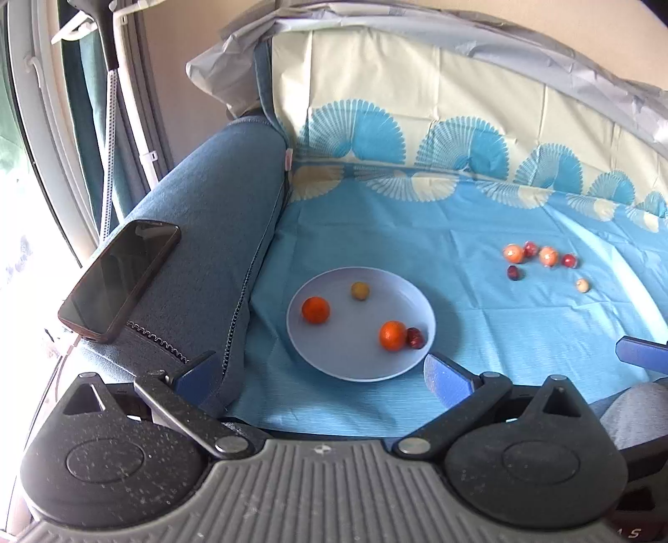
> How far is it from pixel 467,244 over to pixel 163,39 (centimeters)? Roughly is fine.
106
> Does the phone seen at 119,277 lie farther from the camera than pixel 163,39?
no
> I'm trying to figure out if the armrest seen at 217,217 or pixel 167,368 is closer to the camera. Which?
pixel 167,368
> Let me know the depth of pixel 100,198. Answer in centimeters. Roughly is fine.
76
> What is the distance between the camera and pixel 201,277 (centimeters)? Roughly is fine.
33
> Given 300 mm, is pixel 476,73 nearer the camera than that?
no
